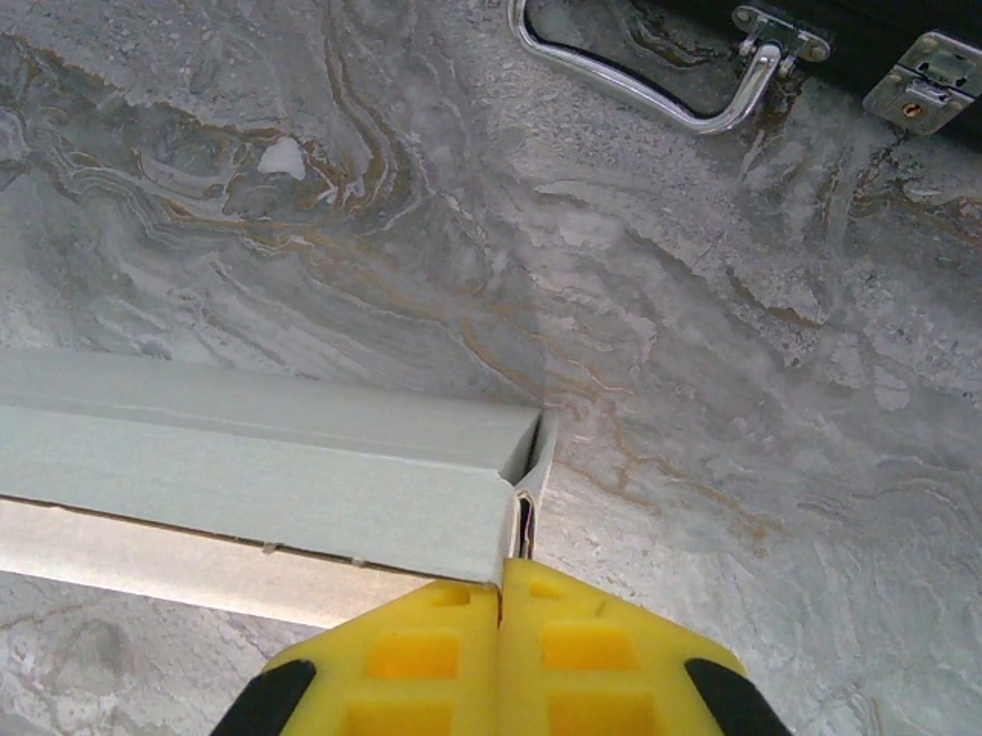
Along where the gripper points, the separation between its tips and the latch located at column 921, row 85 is 14.3 cm.
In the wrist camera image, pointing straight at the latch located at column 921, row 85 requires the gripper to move up.
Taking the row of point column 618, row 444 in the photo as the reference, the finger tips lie below it.
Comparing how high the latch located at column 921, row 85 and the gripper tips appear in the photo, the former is higher.
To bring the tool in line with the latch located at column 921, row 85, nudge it right.
